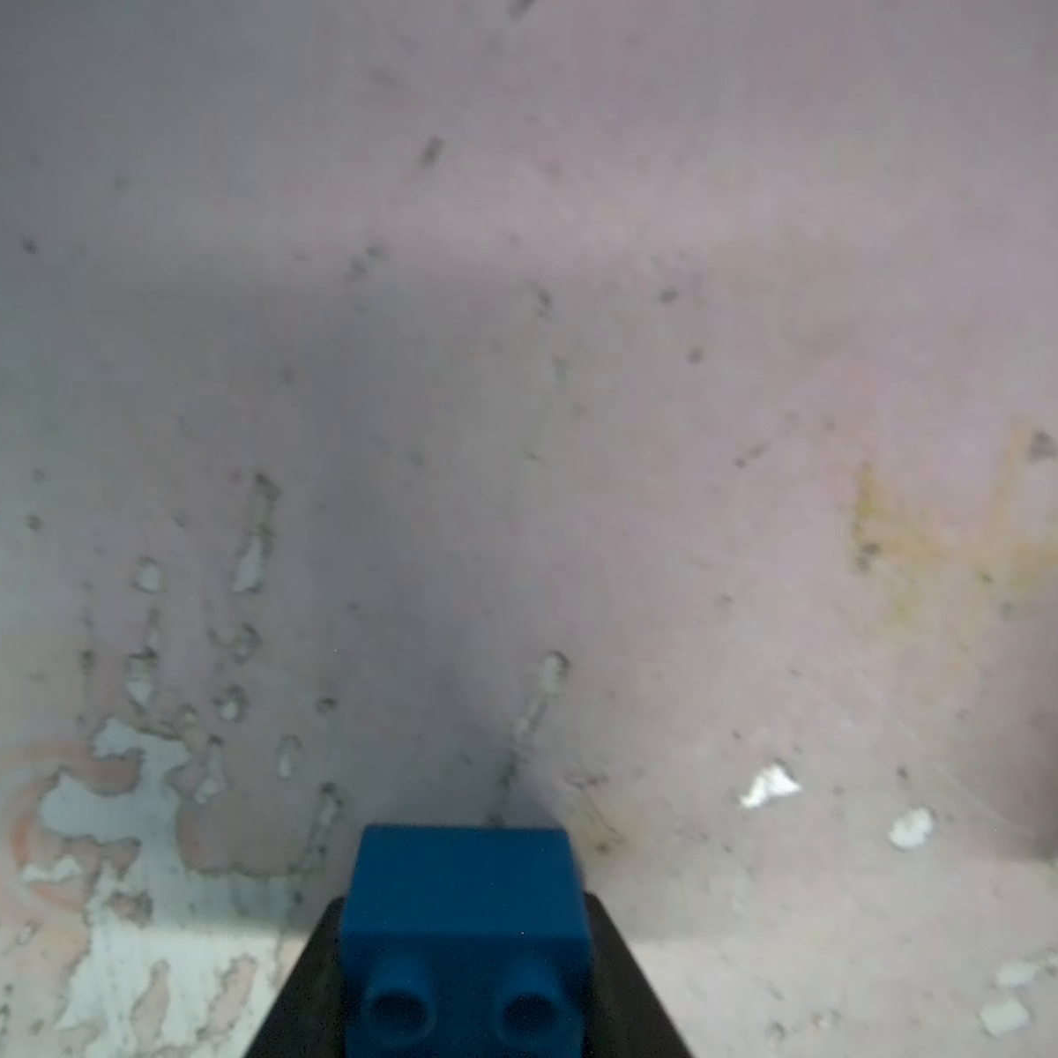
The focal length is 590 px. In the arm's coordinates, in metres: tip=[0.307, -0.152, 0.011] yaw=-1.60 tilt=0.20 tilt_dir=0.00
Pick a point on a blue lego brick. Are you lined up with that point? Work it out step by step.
Blue lego brick: at (465, 914)
Going straight down, the gripper lands at: (463, 901)
Error right in the image ≈ 0.001 m
Error up in the image ≈ 0.013 m, after correcting for the viewing angle (in raw pixels, the point is below the landing spot)
Image right, in the arm's axes = (cos(yaw), sin(yaw)) = (cos(-1.60), sin(-1.60)) = (-0.029, -1.000)
Image up, in the arm's axes = (-sin(yaw), cos(yaw)) = (1.000, -0.029)
Move = error right * image right + error up * image up = 0.001 * (-0.029, -1.000) + 0.013 * (1.000, -0.029) = (0.013, -0.001) m
Goal = tip + move = (0.307, -0.152) + (0.013, -0.001) = (0.320, -0.153) m
Distance to move = sqrt(0.013^2 + (-0.001)^2) = 0.013 m
Lined up (within 0.02 m)? 0.013 < 0.02, so yes
